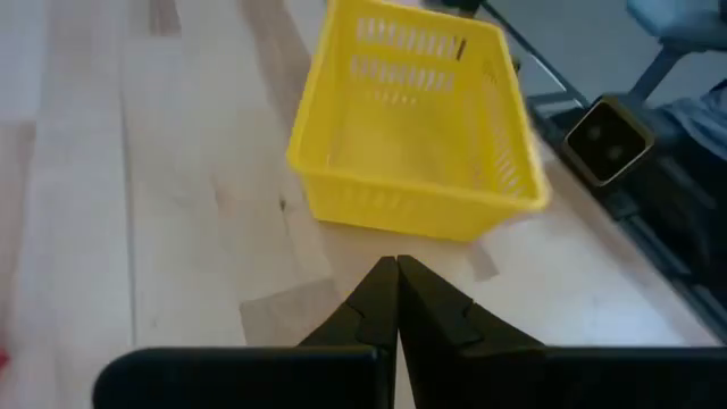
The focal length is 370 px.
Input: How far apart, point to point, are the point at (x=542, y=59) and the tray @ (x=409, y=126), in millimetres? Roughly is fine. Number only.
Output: 2209
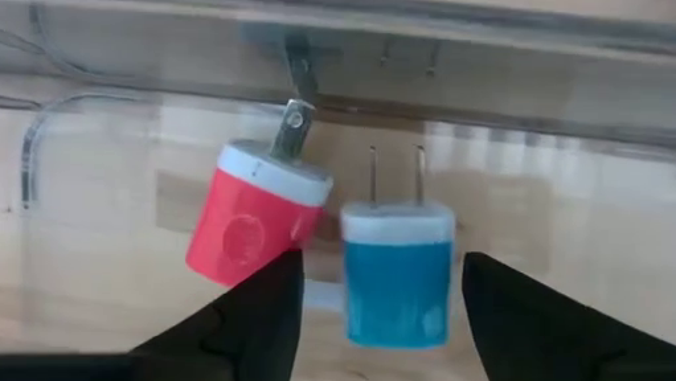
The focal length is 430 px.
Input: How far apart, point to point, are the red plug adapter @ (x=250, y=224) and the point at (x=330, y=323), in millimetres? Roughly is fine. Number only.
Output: 54
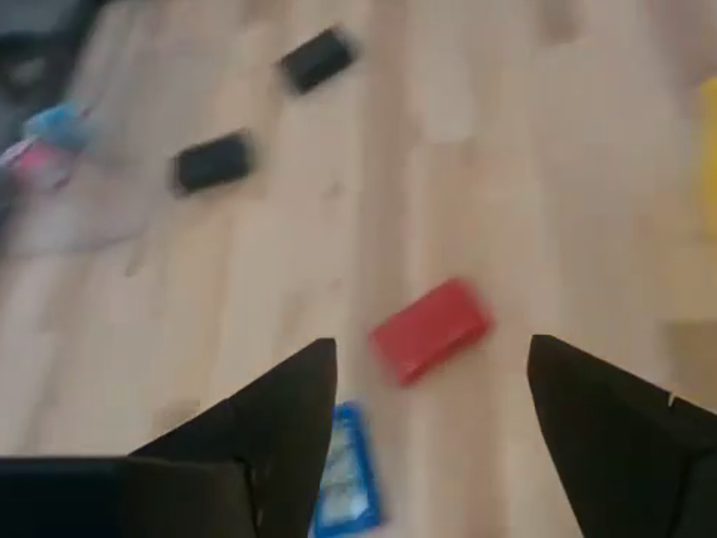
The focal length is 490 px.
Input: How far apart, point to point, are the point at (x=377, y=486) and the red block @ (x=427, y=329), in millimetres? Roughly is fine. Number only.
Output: 86
